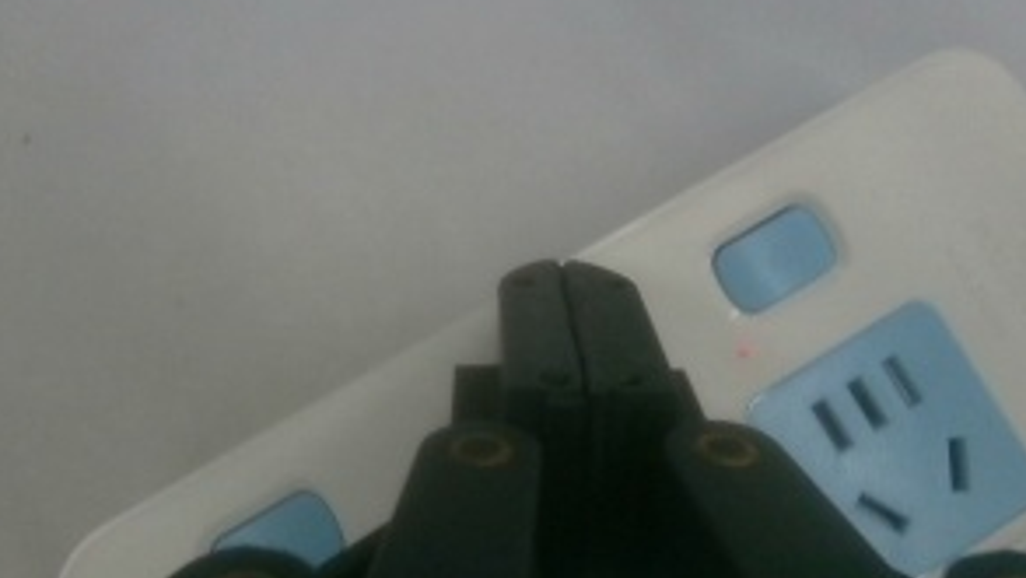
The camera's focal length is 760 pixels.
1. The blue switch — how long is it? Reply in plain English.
My estimate is 1.9cm.
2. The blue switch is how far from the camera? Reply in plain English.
Close to 11.4cm.
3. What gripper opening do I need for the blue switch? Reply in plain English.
It measures about 1.1cm.
